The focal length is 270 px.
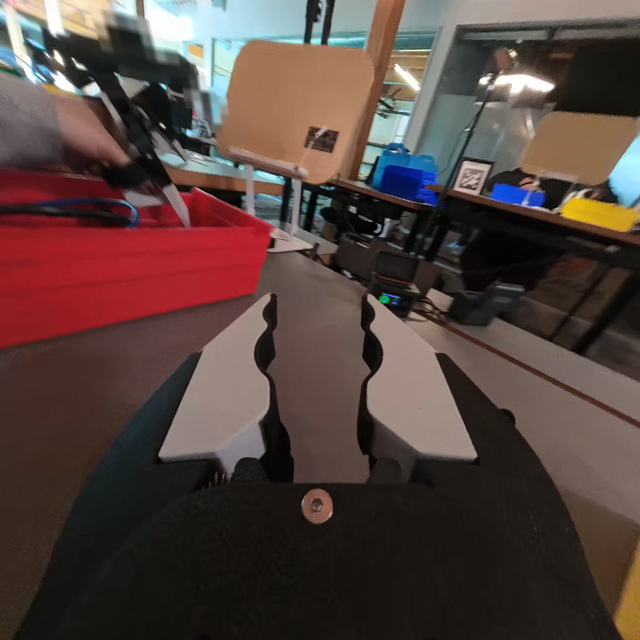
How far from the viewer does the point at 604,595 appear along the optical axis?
170mm

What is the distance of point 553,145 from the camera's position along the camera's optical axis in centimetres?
119.6

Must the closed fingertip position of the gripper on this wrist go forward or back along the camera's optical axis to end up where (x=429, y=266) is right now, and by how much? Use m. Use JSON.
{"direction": "forward", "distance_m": 0.415}

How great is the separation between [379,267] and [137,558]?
18.10 inches

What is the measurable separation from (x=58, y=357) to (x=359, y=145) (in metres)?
3.072

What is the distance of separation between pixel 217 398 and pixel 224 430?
1.2 cm

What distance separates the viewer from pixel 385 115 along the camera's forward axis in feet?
12.502

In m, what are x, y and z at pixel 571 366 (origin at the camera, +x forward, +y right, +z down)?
(0.441, 0.413, 0.076)

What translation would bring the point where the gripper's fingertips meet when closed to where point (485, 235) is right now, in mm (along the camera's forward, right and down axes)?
(1630, 1097, -545)

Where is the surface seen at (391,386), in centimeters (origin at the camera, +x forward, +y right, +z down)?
(8.0, 2.1, 2.0)

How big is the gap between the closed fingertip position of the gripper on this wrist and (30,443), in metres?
0.203

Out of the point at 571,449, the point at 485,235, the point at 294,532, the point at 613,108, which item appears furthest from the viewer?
the point at 485,235

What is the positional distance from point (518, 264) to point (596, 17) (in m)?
2.899

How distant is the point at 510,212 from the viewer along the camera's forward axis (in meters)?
1.393

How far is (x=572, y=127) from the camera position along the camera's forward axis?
1.136m

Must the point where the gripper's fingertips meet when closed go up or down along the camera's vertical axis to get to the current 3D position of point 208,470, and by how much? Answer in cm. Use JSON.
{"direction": "down", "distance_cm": 4.8}

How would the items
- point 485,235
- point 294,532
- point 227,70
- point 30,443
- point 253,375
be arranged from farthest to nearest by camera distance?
point 227,70 → point 485,235 → point 30,443 → point 253,375 → point 294,532

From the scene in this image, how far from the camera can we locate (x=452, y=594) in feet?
0.132

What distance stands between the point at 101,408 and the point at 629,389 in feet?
2.238

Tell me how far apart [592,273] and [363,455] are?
399.9 centimetres

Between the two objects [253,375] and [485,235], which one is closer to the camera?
[253,375]

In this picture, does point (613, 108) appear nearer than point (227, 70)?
Yes

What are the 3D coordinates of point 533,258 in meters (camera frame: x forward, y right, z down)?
(1.471, 1.170, -0.339)

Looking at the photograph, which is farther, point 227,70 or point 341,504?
point 227,70

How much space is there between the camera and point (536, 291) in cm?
322.5

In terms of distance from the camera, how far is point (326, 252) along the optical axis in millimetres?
673

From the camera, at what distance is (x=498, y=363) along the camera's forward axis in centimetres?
39.6
